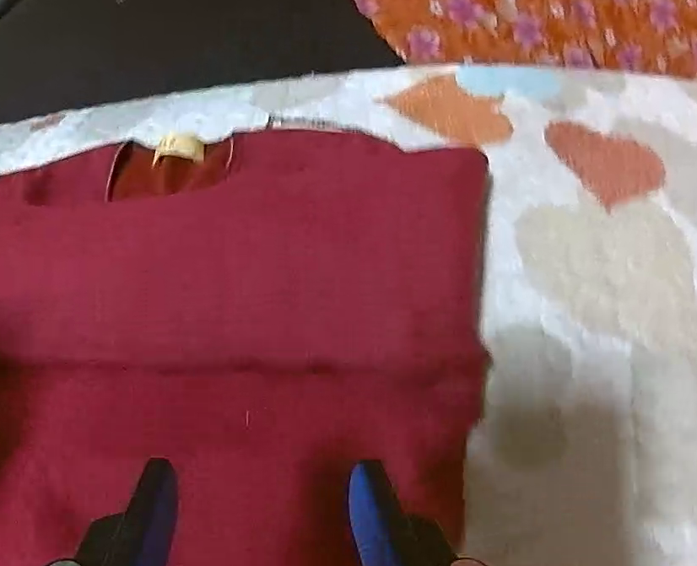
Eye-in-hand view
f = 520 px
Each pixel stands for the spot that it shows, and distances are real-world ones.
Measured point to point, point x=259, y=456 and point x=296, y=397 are 1.2 inches apart.
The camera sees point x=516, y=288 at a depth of 10.4 inches.
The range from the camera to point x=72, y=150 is 15.9 inches.
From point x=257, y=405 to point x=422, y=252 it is 4.0 inches.
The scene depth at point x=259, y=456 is 8.1 inches.
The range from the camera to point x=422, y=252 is 9.3 inches.
